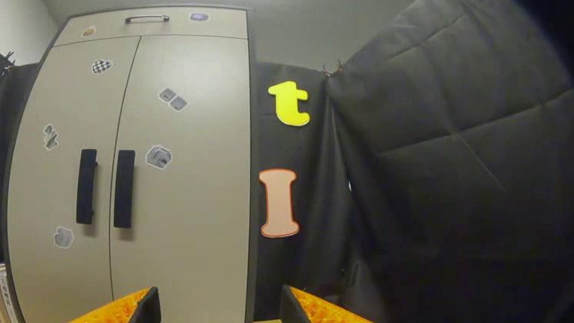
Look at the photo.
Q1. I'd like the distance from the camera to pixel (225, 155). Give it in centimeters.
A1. 44.0 centimeters

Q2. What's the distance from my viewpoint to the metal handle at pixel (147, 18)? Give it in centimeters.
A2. 47.0 centimeters

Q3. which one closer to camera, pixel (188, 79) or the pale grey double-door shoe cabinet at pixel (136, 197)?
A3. the pale grey double-door shoe cabinet at pixel (136, 197)

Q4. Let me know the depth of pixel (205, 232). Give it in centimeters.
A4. 39.4 centimeters

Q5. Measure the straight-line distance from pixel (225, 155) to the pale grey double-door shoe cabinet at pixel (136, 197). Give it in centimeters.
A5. 18.3 centimeters

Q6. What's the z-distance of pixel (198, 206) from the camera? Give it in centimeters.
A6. 40.1 centimeters

